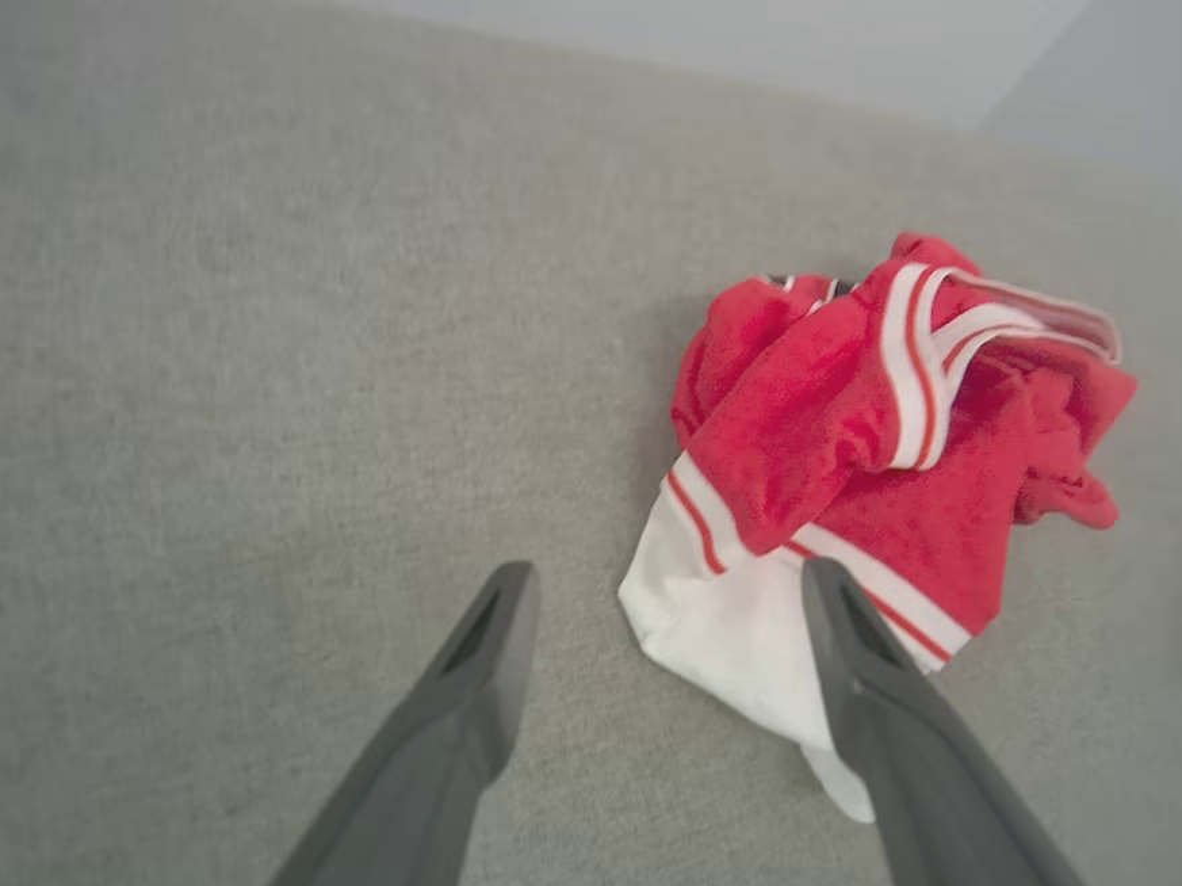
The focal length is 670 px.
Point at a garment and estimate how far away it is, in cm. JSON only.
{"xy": [894, 411], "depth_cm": 20.3}
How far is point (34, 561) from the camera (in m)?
0.17
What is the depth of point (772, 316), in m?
0.24
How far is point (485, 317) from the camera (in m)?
0.24
